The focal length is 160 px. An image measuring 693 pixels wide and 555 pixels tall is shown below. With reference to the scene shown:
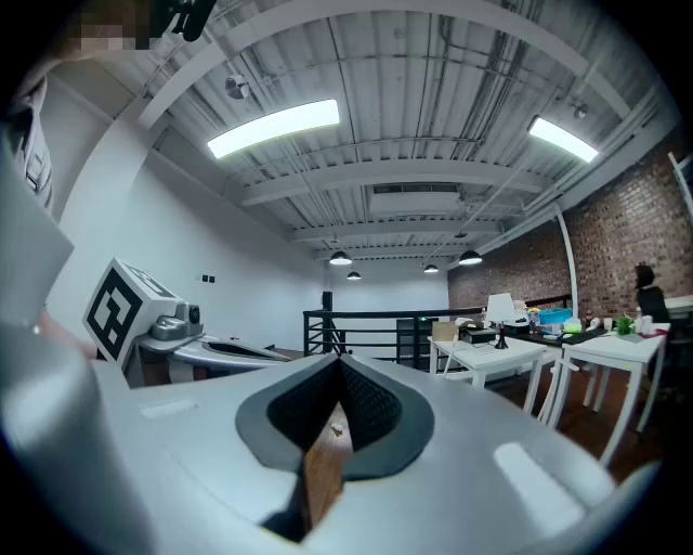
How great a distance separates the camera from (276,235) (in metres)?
3.543

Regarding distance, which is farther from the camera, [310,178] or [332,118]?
[310,178]

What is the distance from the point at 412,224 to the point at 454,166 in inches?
73.68

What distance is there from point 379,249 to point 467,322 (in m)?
4.538

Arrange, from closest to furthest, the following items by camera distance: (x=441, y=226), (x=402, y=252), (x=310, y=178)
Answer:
(x=310, y=178)
(x=441, y=226)
(x=402, y=252)

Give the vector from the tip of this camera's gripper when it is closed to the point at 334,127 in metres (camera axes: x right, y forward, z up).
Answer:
(-0.090, 1.408, 1.691)

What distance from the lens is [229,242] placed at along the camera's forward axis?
2.273 m

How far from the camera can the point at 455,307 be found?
5.471 metres

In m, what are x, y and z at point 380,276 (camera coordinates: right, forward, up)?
(1.367, 5.794, -0.218)

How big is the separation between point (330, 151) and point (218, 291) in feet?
8.275

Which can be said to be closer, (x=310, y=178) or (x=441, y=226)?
(x=310, y=178)

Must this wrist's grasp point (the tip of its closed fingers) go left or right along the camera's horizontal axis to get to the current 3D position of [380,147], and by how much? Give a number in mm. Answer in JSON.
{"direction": "right", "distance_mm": 500}

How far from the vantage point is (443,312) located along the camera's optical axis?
1793mm

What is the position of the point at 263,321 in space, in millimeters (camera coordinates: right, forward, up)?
(-1591, 3039, -1020)

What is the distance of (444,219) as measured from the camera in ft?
11.463

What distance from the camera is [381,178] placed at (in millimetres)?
1969

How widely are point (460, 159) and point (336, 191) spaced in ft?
6.693

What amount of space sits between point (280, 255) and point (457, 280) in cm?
609.7

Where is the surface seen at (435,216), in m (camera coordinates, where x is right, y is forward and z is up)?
(2.185, 3.431, 1.280)

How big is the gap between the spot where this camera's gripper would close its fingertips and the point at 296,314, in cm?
459.6

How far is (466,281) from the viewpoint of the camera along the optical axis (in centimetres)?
512.4

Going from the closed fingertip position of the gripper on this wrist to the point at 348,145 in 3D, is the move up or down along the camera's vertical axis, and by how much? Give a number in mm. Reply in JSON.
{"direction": "up", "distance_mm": 1601}

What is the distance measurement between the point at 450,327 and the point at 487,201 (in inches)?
90.46

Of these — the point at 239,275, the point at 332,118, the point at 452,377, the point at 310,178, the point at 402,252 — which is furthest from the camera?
the point at 402,252

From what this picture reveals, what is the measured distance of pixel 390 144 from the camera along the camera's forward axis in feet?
5.670

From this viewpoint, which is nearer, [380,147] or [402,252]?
[380,147]

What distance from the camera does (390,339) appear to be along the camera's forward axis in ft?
20.838
